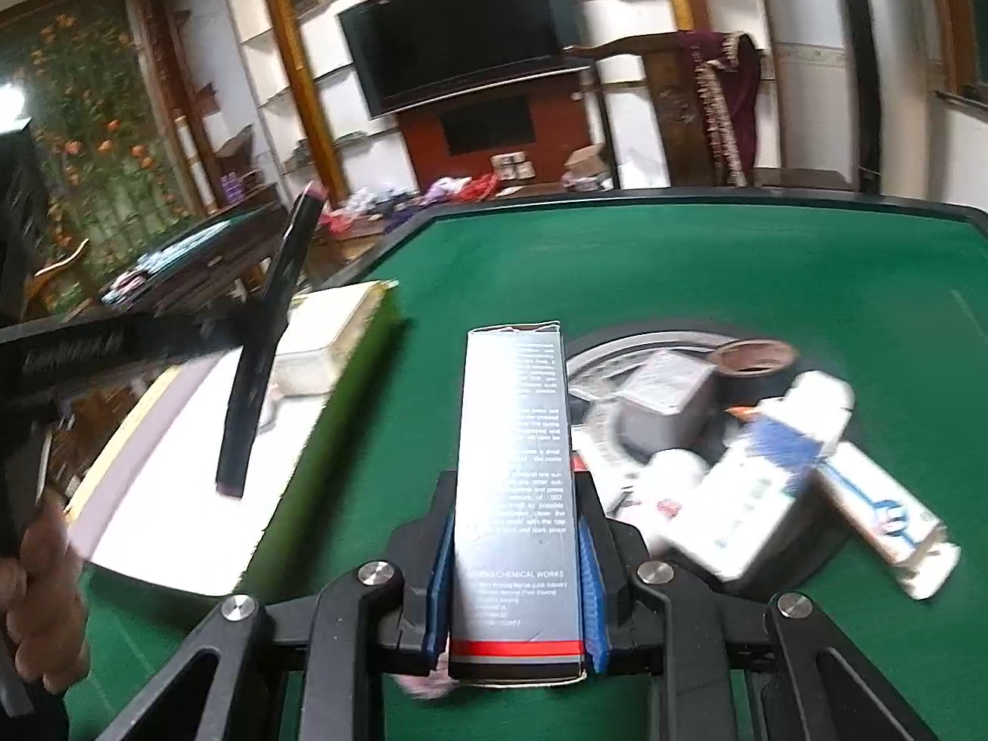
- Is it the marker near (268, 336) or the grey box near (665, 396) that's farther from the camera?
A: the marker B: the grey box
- B: the grey box
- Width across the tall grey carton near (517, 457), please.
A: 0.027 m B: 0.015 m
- A: 0.027 m
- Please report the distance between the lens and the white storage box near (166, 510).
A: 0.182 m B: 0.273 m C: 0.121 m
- B: 0.273 m
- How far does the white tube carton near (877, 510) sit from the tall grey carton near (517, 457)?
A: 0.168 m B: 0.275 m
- A: 0.168 m
